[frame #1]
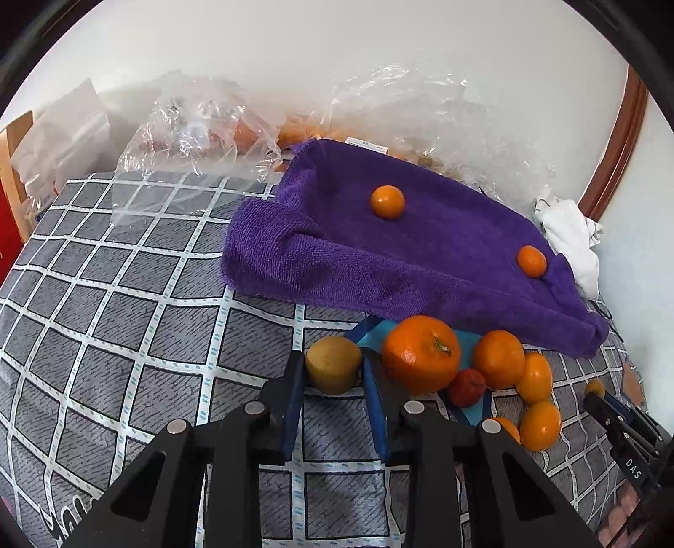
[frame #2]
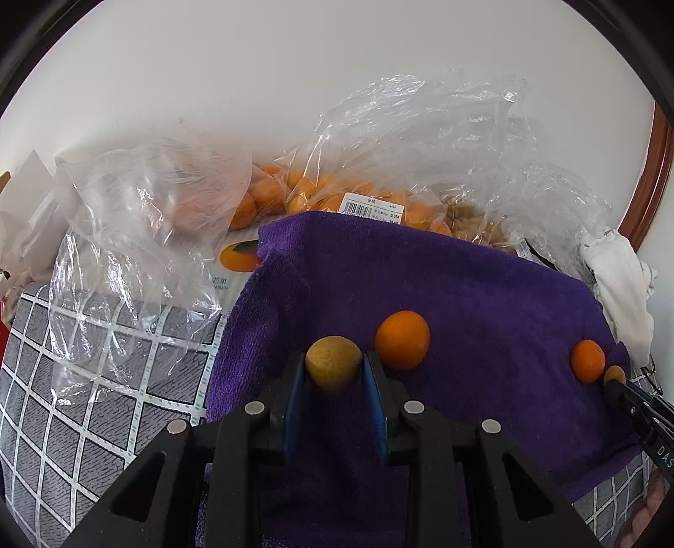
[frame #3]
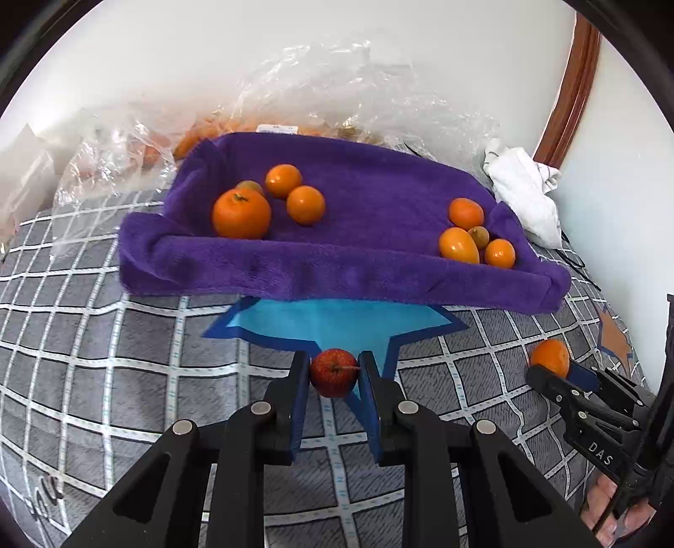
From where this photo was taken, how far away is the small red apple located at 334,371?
4.3 in.

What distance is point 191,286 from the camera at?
5.7 in.

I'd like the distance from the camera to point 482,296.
7.1 in.

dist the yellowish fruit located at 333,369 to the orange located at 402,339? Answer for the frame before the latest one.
1.8 in.

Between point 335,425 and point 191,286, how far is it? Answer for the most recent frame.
4.6 in.

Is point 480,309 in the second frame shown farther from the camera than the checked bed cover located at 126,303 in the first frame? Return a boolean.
True

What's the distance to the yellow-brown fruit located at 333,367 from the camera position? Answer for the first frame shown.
4.3 in.

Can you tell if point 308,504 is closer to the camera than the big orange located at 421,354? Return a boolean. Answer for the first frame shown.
True

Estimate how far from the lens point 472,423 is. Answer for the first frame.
4.9 in.

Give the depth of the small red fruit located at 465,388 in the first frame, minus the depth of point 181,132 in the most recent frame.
-3.7 in.

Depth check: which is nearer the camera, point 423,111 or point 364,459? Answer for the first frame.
Point 364,459.

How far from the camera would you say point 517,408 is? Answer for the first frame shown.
5.3 in.

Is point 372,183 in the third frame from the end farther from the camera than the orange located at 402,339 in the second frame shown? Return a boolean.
True

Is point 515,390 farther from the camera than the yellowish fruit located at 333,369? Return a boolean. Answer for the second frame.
True

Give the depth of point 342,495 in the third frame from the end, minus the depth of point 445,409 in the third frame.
-1.8 in.

